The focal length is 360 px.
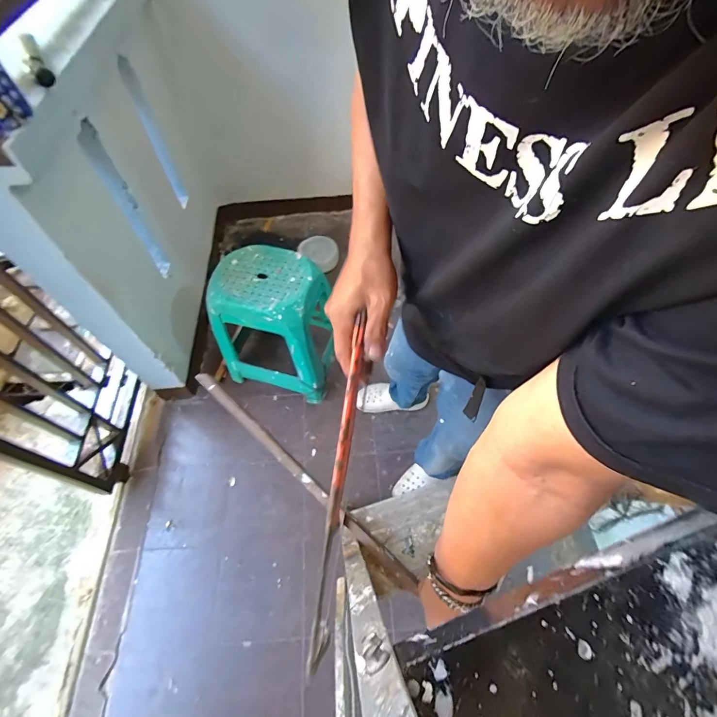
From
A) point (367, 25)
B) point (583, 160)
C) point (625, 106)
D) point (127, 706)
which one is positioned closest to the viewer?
point (625, 106)

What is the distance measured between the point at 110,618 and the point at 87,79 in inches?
52.82

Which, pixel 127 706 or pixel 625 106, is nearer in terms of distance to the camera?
pixel 625 106

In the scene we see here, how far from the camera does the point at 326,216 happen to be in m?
1.859

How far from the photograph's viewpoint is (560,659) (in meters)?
0.152

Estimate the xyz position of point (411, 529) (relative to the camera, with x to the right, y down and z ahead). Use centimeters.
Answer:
(7.1, 22.6, 48.5)

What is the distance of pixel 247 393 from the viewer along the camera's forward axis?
1.364 meters

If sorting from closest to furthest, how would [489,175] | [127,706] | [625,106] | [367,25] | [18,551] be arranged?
1. [625,106]
2. [489,175]
3. [367,25]
4. [127,706]
5. [18,551]

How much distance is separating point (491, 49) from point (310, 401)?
3.970ft

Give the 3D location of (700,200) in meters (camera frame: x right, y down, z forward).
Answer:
(0.118, -0.054, 0.126)

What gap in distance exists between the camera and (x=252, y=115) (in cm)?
167.5

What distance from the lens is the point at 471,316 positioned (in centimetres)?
30.4

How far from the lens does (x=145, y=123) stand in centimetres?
117.2

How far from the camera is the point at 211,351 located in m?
1.460

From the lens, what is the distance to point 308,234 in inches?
70.66

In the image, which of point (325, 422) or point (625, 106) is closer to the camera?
point (625, 106)

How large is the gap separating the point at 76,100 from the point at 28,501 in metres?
1.180

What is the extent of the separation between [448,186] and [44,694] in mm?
1507

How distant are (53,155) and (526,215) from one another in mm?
878

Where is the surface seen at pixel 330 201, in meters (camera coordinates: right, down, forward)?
(-0.149, -0.826, 1.916)

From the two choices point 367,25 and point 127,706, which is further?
point 127,706

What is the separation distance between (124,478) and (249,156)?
147.0 cm

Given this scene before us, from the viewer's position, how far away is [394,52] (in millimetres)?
239
